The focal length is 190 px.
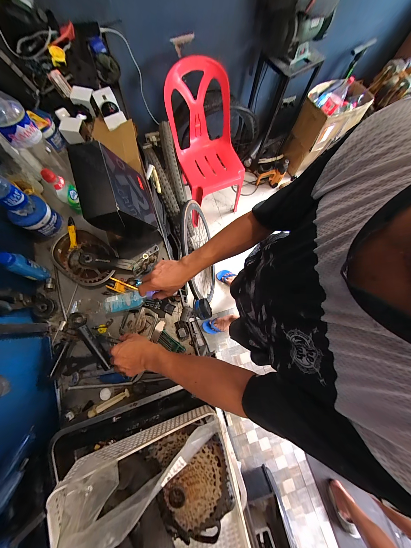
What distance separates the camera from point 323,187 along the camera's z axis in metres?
0.261

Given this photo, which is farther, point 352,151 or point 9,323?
point 9,323

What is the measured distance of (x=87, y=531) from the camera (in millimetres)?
290

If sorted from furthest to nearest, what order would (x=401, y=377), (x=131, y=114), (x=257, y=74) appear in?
(x=131, y=114) → (x=257, y=74) → (x=401, y=377)

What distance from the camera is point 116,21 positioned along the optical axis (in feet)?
2.826

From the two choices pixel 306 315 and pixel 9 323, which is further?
pixel 9 323

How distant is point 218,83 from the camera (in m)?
1.131

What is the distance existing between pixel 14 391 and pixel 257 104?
1977mm

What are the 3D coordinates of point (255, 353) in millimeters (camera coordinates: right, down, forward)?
(161, 254, 598)

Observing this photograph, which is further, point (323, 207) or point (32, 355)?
point (32, 355)

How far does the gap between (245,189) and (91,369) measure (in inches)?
65.26

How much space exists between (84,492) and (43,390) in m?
0.278

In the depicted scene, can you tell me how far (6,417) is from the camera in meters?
0.399

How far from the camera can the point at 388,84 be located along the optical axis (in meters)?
1.278

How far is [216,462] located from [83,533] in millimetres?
239

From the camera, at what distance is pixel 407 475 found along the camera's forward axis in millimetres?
155

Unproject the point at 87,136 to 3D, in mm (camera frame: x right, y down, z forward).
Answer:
(-461, -537, 730)

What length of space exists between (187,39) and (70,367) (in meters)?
1.690

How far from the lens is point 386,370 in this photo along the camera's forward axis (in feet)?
0.568

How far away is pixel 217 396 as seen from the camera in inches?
13.43

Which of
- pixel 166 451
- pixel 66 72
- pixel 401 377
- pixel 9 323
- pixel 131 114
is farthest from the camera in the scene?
pixel 131 114

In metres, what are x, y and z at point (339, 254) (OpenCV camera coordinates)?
(0.153, -0.022, 0.212)

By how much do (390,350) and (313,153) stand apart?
1.782 metres
